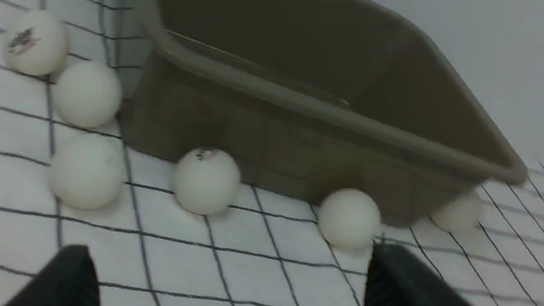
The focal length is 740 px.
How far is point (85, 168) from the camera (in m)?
0.385
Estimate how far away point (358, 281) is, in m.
0.486
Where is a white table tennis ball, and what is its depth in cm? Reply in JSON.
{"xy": [206, 177], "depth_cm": 43.2}
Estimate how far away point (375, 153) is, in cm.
47.0
